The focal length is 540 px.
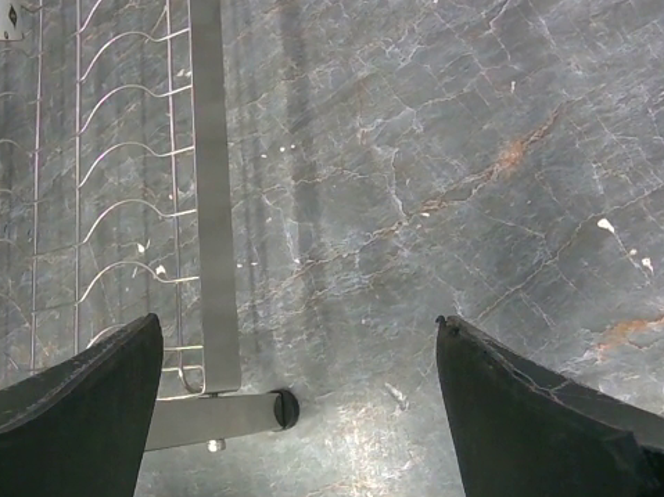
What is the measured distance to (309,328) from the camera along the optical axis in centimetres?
31.0

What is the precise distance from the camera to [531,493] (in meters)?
0.09

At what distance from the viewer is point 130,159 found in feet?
1.29

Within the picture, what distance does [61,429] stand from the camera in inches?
3.31

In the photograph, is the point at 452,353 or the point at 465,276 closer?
the point at 452,353

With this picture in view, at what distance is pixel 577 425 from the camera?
7.8 cm

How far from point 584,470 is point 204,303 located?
0.668 ft

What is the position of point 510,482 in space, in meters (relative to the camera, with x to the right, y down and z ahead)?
(0.032, 0.043, 0.098)

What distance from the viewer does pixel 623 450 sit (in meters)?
0.07

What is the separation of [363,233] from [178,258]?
0.13 m

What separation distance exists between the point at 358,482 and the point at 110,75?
349 mm

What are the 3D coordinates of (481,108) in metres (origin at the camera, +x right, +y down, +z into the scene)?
(0.079, -0.074, 0.293)

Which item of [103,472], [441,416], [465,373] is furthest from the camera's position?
[441,416]

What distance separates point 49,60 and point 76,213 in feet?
0.49

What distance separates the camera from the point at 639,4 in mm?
271

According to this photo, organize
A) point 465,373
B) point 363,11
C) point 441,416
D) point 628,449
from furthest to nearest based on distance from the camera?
point 363,11, point 441,416, point 465,373, point 628,449

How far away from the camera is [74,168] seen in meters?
0.42

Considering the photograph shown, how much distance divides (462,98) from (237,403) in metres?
0.20

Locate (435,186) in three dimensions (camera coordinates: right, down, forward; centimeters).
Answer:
(5.5, -3.3, 29.5)

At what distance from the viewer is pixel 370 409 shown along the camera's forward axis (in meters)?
0.29

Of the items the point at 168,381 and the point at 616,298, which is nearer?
the point at 616,298

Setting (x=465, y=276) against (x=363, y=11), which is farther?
(x=363, y=11)

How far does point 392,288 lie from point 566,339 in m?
0.09
